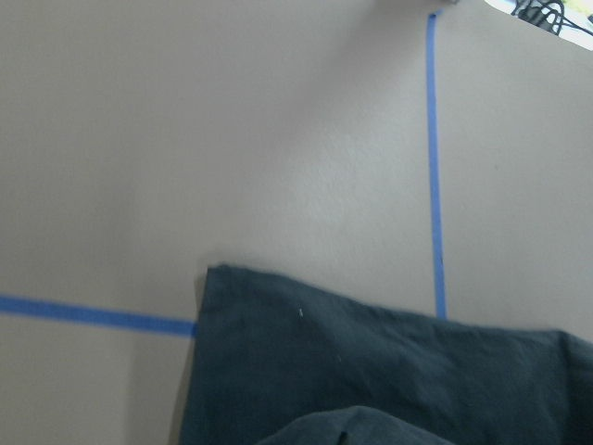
Would you say the spot at (x=420, y=205) sits under 20 centimetres away from the camera? Reply YES or NO.
Answer:
NO.
From the camera's point of view, which is nearer: the spot at (x=53, y=162) or the spot at (x=536, y=149)?
Answer:
The spot at (x=53, y=162).
From where the camera sits, does the spot at (x=440, y=119) lie nearer than the spot at (x=61, y=92)? Reply YES or NO.
Answer:
NO.
Say the depth of the spot at (x=221, y=266). In cm, please. Round it. Spell it out.
Answer:
Twenty-nine centimetres.
How long would a straight line from the spot at (x=448, y=16) to the spot at (x=221, y=266) be? In cm, please. Round it. Spell it out.
Answer:
Thirty-eight centimetres.
